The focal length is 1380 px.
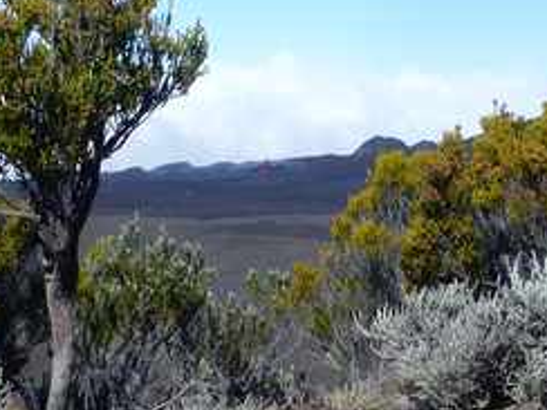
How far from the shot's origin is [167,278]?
435 inches

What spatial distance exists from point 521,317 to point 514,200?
3155 mm

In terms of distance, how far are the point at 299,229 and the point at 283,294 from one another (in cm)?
2413

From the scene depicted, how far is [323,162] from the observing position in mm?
66625

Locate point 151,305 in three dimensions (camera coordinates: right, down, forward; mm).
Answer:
(-976, 806, 10983)

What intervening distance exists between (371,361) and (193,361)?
259 cm

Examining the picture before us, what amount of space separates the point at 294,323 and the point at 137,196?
141 feet

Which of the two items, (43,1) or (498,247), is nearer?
(43,1)

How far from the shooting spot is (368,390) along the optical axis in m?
10.4

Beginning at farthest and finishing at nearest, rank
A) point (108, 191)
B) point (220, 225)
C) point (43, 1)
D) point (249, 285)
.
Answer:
1. point (108, 191)
2. point (220, 225)
3. point (249, 285)
4. point (43, 1)

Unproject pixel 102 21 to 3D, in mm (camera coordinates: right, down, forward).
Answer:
(-758, -811, 6102)

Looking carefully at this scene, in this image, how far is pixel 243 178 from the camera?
67.0 m

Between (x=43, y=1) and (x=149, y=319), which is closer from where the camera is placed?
(x=43, y=1)

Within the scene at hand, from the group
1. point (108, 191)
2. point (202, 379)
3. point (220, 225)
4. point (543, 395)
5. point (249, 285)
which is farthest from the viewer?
point (108, 191)

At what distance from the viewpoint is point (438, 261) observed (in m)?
12.2

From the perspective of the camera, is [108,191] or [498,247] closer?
[498,247]

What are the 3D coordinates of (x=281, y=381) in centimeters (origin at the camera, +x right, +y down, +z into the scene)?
(6, 145, 1131)

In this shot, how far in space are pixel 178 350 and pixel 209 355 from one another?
0.26 meters

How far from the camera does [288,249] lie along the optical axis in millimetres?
31531

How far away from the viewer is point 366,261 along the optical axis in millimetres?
13068

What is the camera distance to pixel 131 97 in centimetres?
616

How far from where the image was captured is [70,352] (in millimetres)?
6285

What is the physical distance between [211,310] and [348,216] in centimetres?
286
